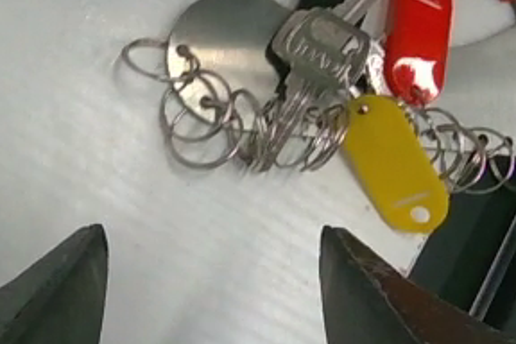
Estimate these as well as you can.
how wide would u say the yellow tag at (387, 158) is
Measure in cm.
2.2 centimetres
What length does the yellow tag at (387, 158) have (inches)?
1.9 inches
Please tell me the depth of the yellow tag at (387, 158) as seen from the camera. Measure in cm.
21.7 centimetres
